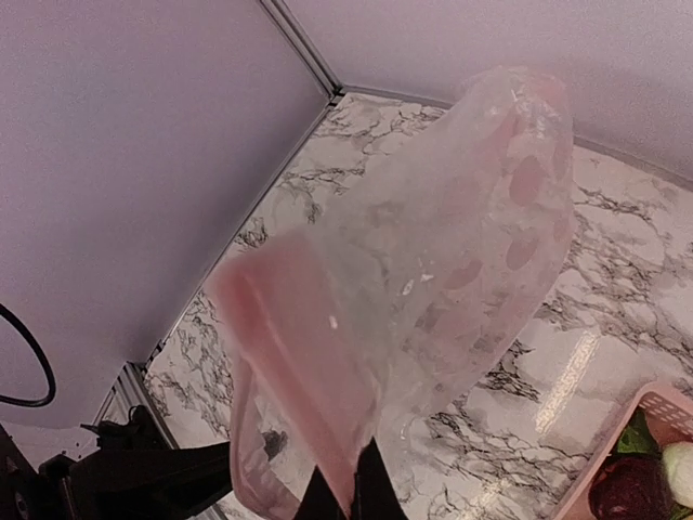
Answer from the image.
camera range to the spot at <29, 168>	42.7 cm
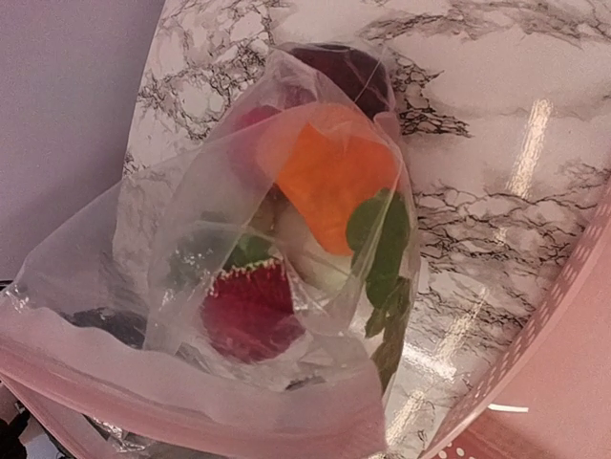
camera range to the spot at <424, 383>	24.8 cm
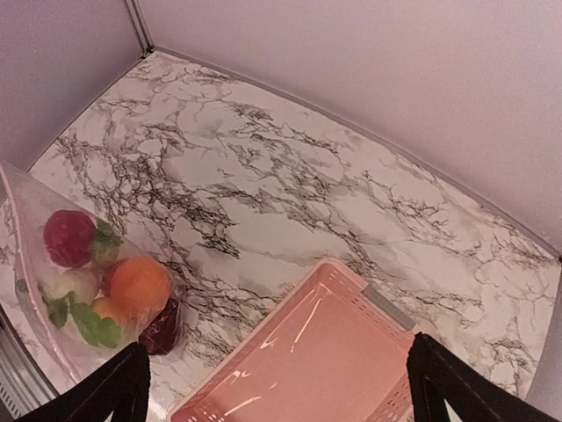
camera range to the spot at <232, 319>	41.2 cm
